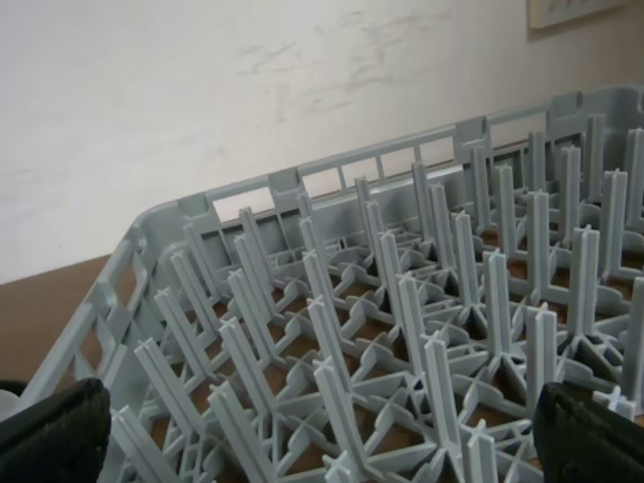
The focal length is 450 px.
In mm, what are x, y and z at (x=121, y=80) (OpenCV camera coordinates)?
(-242, -194, 534)

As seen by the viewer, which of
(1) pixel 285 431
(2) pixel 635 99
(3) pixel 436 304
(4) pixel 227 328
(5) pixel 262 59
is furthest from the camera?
(5) pixel 262 59

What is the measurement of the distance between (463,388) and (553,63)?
48.7 cm

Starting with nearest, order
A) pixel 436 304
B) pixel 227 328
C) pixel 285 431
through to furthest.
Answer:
pixel 227 328 → pixel 285 431 → pixel 436 304

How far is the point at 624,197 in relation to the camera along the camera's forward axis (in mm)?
329

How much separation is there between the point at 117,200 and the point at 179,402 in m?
0.405

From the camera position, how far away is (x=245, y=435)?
0.231 metres

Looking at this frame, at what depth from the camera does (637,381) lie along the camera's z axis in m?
0.241

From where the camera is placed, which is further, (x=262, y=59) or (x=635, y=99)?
(x=262, y=59)

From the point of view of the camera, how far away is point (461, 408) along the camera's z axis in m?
0.268

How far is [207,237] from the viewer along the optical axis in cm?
45.8

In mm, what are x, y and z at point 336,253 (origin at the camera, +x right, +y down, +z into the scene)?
(14, 12, 438)

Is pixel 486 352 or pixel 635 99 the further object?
pixel 635 99

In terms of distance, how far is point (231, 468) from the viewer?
0.891ft

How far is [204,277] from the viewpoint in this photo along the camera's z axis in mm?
456

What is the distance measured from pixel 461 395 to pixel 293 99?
16.38 inches

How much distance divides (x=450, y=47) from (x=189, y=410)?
503 mm

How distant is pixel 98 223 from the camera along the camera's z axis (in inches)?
24.21

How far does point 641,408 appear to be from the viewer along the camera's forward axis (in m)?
0.244

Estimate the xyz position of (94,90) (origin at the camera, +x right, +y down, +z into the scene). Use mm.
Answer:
(-276, -184, 536)

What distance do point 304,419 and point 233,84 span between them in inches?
16.26

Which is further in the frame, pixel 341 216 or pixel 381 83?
pixel 381 83

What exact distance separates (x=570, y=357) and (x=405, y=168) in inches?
10.74
